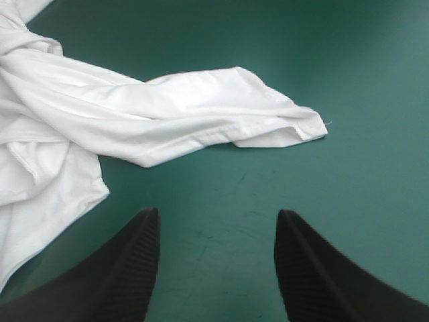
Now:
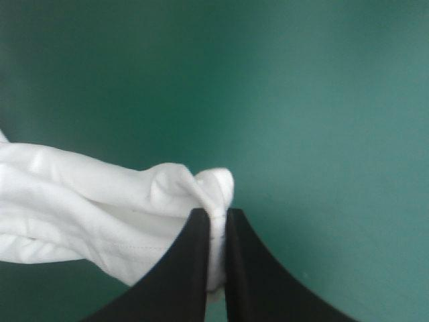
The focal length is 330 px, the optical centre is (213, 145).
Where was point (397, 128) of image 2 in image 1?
[327, 88]
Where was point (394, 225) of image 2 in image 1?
[333, 142]
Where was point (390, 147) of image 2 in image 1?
[324, 99]
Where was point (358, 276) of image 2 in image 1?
[316, 175]
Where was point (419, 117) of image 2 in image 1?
[338, 81]
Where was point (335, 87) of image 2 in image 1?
[288, 67]
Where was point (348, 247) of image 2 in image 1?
[307, 159]
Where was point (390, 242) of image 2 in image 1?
[332, 152]
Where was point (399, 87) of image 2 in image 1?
[325, 66]
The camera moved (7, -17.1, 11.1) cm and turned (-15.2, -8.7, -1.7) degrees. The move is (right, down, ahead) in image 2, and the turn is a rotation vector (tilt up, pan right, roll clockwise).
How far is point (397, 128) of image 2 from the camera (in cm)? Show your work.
In image 1: (327, 88)
Lens distortion: small
Corrected for the turn = (327, 88) rotated by (15.2, 8.7, 1.7) degrees = (404, -12)
Shift in y = -12 - 128 = -140 px
Pixels from centre = -12 - 145 = -157 px
Depth = (focal length × move down - pixels from centre × move ahead) / shift = (330 × (-17.1) - (-157) × 11.1) / (-140) = (-5643 - (-1742.7)) / (-140) = -3900.3 / (-140) = 27.9 cm
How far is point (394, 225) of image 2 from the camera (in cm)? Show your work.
In image 1: (333, 142)
Lens distortion: small
Corrected for the turn = (333, 142) rotated by (15.2, 8.7, 1.7) degrees = (401, 53)
Shift in y = 53 - 225 = -172 px
Pixels from centre = 53 - 145 = -92 px
Depth = (focal length × move down - pixels from centre × move ahead) / shift = (330 × (-17.1) - (-92) × 11.1) / (-172) = (-5643 - (-1021.2)) / (-172) = -4621.8 / (-172) = 26.9 cm
